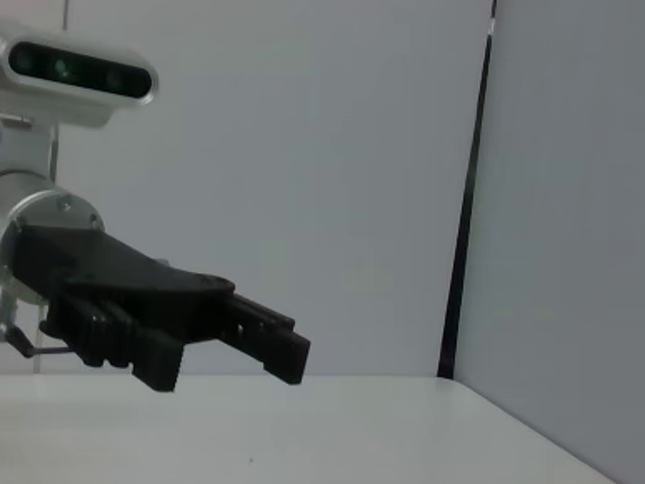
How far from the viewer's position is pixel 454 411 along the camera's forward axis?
0.96m

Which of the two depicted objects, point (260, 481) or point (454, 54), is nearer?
point (260, 481)

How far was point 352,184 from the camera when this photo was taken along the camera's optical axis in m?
0.99

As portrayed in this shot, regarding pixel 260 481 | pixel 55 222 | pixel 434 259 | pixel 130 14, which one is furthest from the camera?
pixel 434 259

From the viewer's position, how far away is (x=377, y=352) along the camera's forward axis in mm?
1043

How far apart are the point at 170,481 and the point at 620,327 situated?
1.235ft

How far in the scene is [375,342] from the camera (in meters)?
1.04

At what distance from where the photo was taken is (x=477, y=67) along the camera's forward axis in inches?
39.90

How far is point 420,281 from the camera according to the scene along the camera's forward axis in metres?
1.04

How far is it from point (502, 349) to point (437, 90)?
10.29 inches

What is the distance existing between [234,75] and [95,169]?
152mm

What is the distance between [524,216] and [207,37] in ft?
1.11

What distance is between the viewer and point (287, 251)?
98.0cm

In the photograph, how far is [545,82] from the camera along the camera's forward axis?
36.40 inches

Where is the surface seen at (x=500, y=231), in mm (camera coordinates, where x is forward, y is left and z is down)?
(990, -174, -11)

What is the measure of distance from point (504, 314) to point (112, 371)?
377mm

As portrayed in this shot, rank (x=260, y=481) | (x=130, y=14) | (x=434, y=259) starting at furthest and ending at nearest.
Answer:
(x=434, y=259) → (x=130, y=14) → (x=260, y=481)

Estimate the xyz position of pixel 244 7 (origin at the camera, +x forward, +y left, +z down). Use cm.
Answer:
(91.2, 7.1, -21.3)

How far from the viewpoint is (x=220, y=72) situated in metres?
0.92

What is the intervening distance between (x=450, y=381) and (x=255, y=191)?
0.30 meters

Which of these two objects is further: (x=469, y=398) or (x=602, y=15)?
(x=469, y=398)

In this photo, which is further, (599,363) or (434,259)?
(434,259)

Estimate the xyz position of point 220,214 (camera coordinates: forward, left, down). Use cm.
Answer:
(94.7, 9.6, -2.6)
